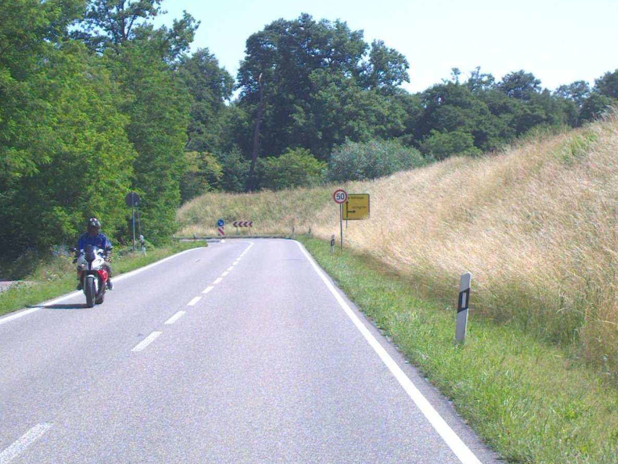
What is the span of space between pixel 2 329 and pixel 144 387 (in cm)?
928

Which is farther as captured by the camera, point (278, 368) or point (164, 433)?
point (278, 368)

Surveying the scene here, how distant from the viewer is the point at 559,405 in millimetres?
13919

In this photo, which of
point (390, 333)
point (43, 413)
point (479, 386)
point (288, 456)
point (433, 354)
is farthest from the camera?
point (390, 333)

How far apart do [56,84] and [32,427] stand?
125 ft

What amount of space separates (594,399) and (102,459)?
16.2 ft

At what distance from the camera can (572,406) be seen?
13740 millimetres

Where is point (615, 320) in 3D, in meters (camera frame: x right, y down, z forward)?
(3.25, 0.93, 18.90)

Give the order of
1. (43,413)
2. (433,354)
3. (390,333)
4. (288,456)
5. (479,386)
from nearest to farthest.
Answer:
(288,456) < (43,413) < (479,386) < (433,354) < (390,333)

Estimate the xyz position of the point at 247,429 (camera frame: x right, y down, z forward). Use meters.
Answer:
(-0.45, 1.44, 13.05)

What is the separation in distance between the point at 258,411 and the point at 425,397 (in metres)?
2.02

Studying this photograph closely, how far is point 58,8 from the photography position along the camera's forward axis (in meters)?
48.9

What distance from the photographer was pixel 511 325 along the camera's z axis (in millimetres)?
24029

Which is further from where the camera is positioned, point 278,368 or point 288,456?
point 278,368

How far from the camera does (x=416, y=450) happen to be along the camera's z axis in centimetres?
1203

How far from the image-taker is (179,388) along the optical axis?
16.3m

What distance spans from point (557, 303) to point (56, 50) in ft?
100

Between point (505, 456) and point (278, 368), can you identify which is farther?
point (278, 368)

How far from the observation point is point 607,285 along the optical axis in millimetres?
22017

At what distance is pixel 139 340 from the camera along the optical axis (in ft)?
74.4

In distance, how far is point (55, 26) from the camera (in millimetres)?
51138

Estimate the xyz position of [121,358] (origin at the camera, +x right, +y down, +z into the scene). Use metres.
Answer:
(-2.09, 1.40, 19.90)

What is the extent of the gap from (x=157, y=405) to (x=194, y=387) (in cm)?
172
